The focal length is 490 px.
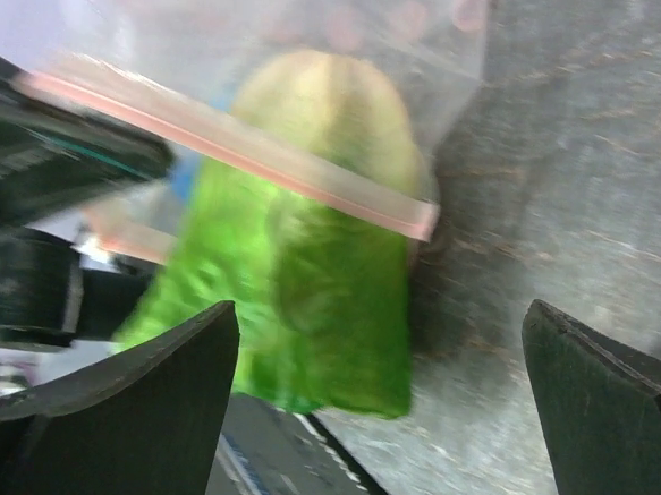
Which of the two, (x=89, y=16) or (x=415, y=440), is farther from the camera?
(x=89, y=16)

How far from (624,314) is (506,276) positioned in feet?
0.18

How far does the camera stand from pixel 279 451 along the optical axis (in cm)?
31.3

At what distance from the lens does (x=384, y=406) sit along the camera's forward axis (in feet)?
0.67

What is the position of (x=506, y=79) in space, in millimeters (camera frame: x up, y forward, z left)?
(85, 240, -89)

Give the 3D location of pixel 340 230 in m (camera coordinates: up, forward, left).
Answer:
(0.007, 0.194, -0.005)

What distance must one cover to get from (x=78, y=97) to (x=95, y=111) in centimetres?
1.6

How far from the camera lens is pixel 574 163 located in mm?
204

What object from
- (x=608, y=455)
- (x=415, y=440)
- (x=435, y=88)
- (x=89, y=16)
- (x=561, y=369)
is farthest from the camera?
(x=89, y=16)

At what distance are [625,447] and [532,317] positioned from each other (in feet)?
0.19

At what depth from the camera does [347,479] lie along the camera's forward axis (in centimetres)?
26.7

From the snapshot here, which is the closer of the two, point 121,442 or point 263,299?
point 121,442

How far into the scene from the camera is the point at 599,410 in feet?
0.30

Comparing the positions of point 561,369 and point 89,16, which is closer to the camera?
point 561,369

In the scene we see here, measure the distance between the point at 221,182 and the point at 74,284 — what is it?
0.869 feet

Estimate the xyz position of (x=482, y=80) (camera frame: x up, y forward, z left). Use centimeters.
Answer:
(8.7, 25.0, -8.0)

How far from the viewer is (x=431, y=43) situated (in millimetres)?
283

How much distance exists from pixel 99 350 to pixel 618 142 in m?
0.55

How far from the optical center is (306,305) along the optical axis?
0.605 ft

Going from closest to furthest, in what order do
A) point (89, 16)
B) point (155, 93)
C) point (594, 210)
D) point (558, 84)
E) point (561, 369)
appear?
point (561, 369) < point (155, 93) < point (594, 210) < point (558, 84) < point (89, 16)

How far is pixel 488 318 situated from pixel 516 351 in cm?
2.0

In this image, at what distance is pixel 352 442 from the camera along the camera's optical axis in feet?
0.89

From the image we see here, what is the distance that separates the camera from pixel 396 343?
0.21 m
